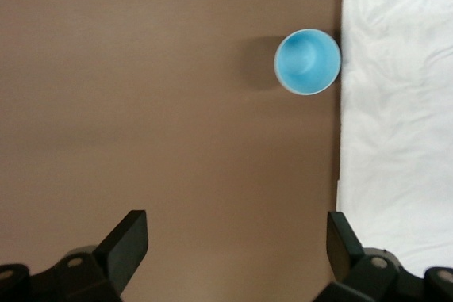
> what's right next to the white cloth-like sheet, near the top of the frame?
A light blue cup sits right beside its left edge.
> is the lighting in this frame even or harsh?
The lighting is soft and fairly even, with only faint shadows.
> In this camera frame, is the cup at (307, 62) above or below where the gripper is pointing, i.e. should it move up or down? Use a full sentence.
Going by the hand-eye camera, the hand must shift toward the cup at (307, 62) up.
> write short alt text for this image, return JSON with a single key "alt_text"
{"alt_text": "View past two black gripper fingers of a light blue cup on a brown surface, beside a wrinkled white sheet."}
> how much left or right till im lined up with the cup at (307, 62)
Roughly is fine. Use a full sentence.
Compared with the fingertips, the cup at (307, 62) sits off to the side by 0.08 meters to the right.
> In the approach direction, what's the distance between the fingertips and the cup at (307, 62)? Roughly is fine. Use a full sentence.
The fingertips would draw even with the cup at (307, 62) after a forward move of 0.28 meters.
